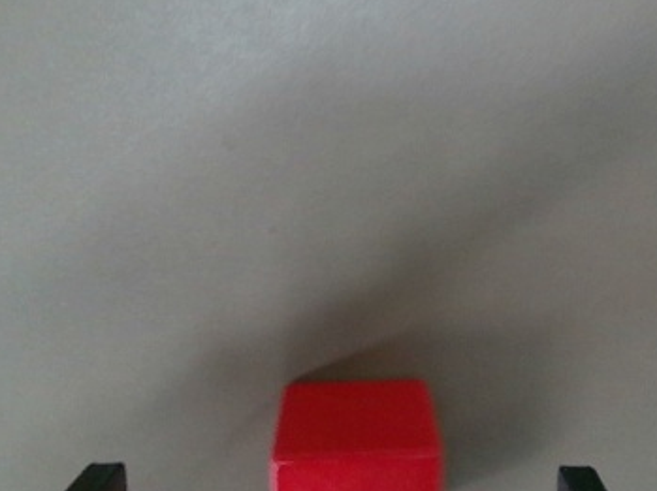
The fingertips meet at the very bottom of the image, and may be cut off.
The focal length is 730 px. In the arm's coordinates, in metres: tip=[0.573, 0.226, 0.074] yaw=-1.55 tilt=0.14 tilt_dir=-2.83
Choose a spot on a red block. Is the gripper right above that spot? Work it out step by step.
Red block: at (356, 458)
Where the gripper would land: (349, 341)
Gap right in the picture ≈ 0.003 m
Gap up in the picture ≈ -0.015 m
Picture right, in the arm's axes = (cos(yaw), sin(yaw)) = (cos(-1.55), sin(-1.55)) = (0.021, -1.000)
Picture up, in the arm's axes = (-sin(yaw), cos(yaw)) = (1.000, 0.021)
Move = gap right * picture right + gap up * picture up = 0.003 * (0.021, -1.000) + (-0.015) * (1.000, 0.021) = (-0.015, -0.003) m
Goal = tip + move = (0.573, 0.226) + (-0.015, -0.003) = (0.558, 0.223) m
Length of the move = sqrt((-0.015)^2 + (-0.003)^2) = 0.015 m
Lined up (within 0.02 m)? 0.015 < 0.02, so yes
